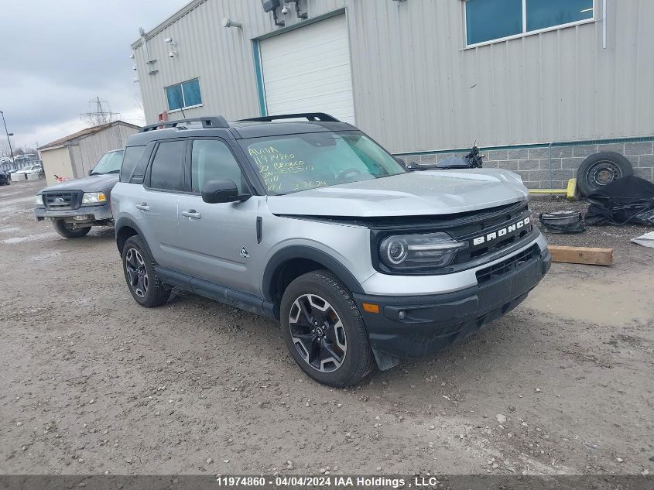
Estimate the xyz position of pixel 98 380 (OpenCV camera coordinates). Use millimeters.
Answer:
(-1820, 1080, 4074)

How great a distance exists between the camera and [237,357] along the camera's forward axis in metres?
4.30

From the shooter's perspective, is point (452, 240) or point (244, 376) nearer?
point (452, 240)

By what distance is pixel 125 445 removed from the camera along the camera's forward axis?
10.4 feet

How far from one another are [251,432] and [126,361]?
1729mm

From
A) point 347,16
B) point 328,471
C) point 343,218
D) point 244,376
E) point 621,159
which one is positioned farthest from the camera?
point 347,16

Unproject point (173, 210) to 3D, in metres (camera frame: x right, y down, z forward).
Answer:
(-1.44, -0.32, 4.79)

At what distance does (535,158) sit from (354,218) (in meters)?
7.46

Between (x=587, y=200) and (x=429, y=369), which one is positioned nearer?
(x=429, y=369)

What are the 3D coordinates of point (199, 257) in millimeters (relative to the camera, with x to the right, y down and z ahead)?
(-1140, 111, 4562)

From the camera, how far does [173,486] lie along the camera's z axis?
2.76 m

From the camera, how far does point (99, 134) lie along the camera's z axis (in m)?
26.8

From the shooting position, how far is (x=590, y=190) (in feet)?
28.6

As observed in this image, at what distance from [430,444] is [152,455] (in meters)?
1.64

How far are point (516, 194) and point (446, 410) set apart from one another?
1.61 metres

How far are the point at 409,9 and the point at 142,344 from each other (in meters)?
8.98

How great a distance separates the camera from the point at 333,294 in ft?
10.9

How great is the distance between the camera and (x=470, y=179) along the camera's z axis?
156 inches

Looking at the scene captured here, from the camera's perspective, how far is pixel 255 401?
3.57 metres

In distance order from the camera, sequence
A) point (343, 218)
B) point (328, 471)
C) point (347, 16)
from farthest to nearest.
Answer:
point (347, 16)
point (343, 218)
point (328, 471)

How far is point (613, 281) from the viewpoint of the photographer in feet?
17.6

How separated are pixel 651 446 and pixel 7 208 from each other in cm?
2269

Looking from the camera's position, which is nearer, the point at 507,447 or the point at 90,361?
the point at 507,447
